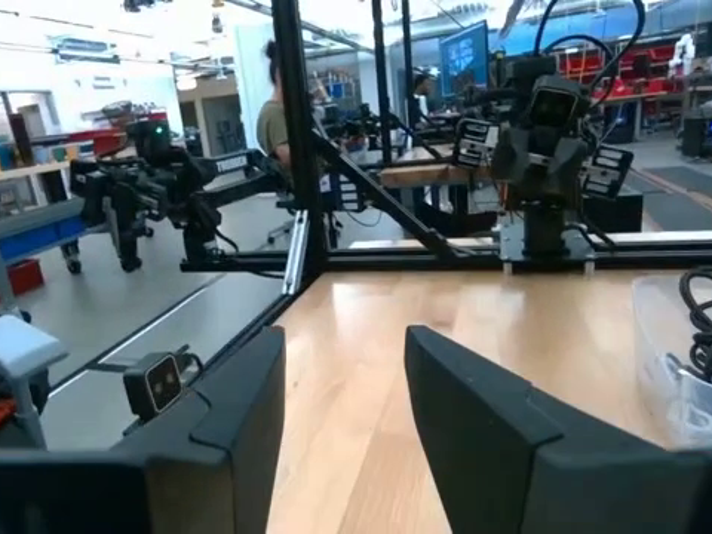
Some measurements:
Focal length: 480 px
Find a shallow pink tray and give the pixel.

The camera can't see the shallow pink tray from here.

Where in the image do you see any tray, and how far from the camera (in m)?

column 699, row 408, 0.31m

